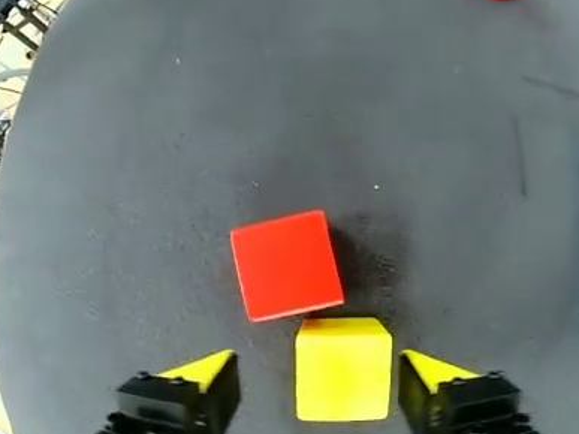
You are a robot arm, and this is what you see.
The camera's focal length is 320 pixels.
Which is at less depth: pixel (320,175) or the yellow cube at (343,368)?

The yellow cube at (343,368)

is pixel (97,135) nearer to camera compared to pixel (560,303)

Nope

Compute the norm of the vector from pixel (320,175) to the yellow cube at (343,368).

Roughly 7.4 centimetres

